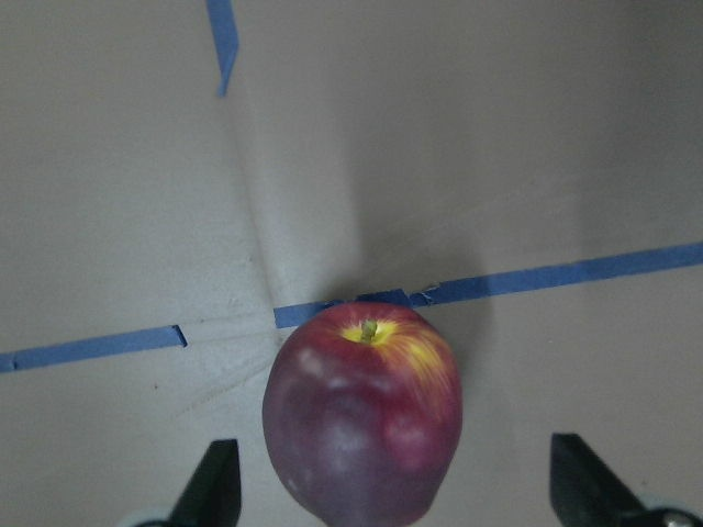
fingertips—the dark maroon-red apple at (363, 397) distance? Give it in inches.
0.7 inches
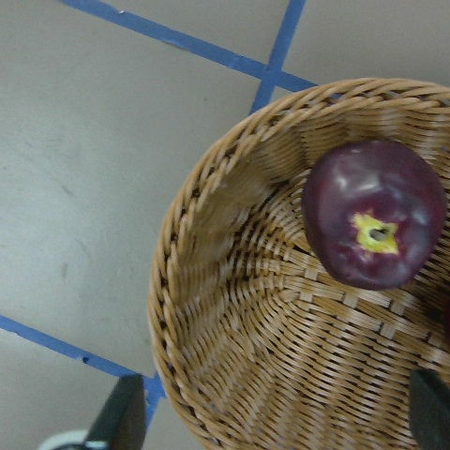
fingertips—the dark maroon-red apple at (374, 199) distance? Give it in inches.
3.9 inches
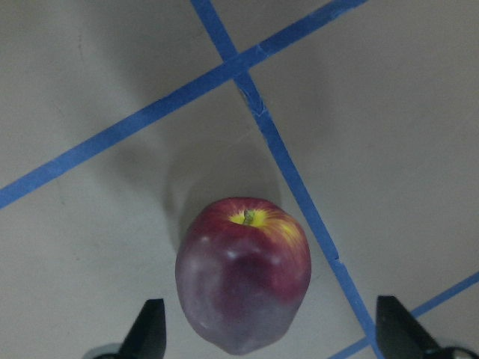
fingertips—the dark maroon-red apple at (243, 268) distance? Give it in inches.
1.1 inches
